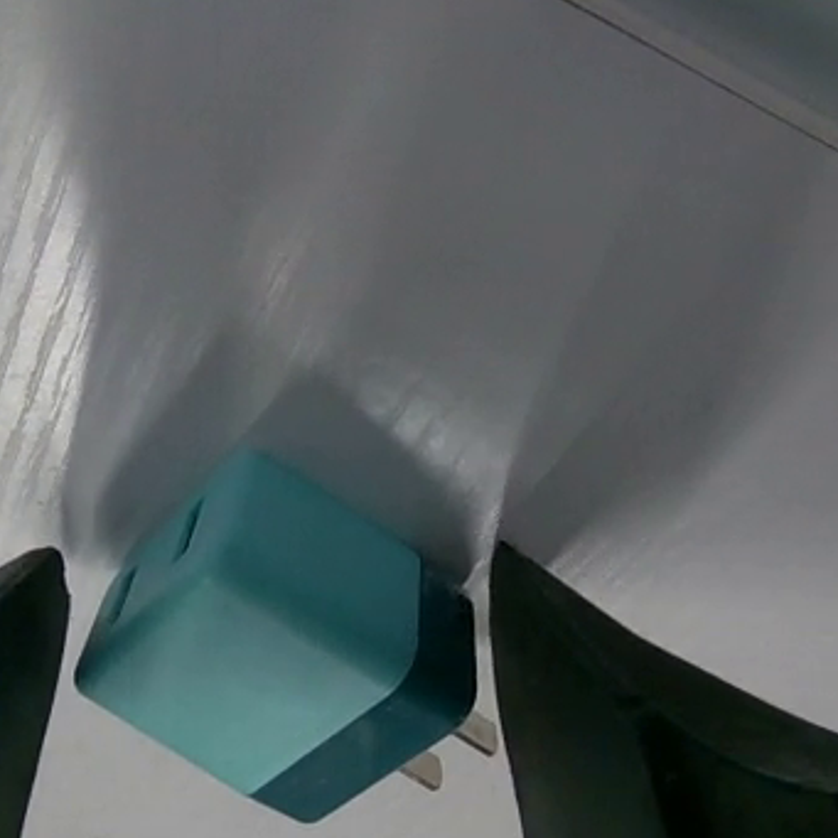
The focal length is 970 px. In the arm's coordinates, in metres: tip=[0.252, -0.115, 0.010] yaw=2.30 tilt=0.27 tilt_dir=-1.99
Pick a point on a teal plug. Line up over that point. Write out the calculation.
Teal plug: pixel (276, 669)
Spot straight below the gripper: (272, 574)
Offset right in the image: about 0.004 m
Offset up in the image: about 0.004 m
Image right, in the arm's axes = (cos(yaw), sin(yaw)) = (cos(2.30), sin(2.30)) = (-0.666, 0.746)
Image up, in the arm's axes = (-sin(yaw), cos(yaw)) = (-0.746, -0.666)
Move = offset right * image right + offset up * image up = 0.004 * (-0.666, 0.746) + 0.004 * (-0.746, -0.666) = (-0.006, 0.000) m
Target = tip + move = (0.252, -0.115) + (-0.006, 0.000) = (0.246, -0.115) m
Length of the move = sqrt((-0.006)^2 + 0.000^2) = 0.006 m
Lined up before moving (within 0.02 m)? 0.006 < 0.02, so yes
